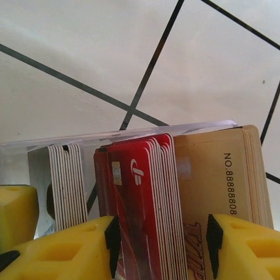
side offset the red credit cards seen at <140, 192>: 8 millimetres left
